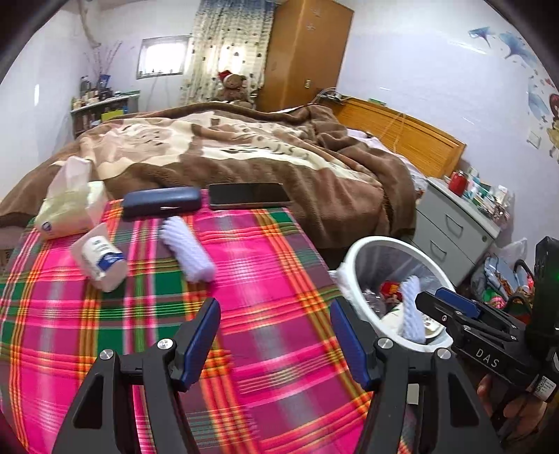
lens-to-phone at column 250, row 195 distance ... 15 inches
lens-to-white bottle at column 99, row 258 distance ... 7 inches
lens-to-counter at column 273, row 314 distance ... 9 inches
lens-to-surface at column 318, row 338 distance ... 8 inches
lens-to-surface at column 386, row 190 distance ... 29 inches
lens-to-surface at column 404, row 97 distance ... 42 inches
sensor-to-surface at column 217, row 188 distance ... 15 inches
